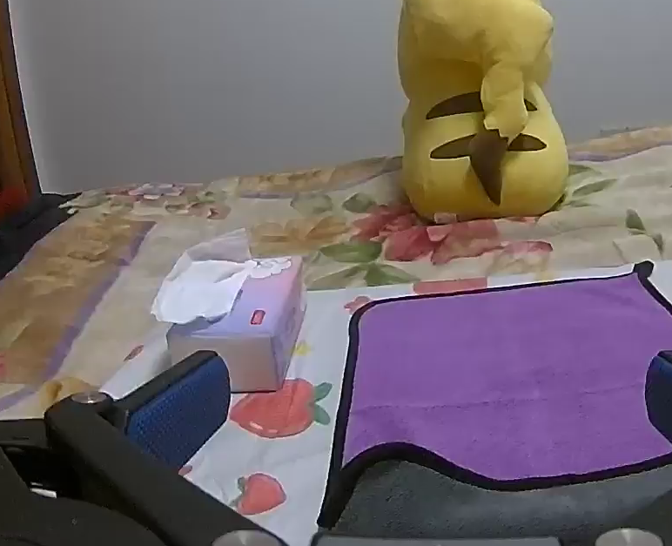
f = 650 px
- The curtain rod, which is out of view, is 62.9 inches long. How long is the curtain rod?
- 62.9 inches
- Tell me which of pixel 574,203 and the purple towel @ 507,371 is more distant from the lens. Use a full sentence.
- Of the pair pixel 574,203 and the purple towel @ 507,371, the one farther out is pixel 574,203.
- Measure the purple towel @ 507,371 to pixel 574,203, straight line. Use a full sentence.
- Taking depth into account, the purple towel @ 507,371 and pixel 574,203 are 45.6 centimetres apart.
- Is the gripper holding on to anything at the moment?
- No, there is nothing held between its fingers.
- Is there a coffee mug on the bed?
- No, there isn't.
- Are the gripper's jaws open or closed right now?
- The gripper is open, with its fingers spread wide apart.
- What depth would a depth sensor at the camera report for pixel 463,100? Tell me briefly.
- The z-distance from the camera to pixel 463,100 is 82.0 centimetres.
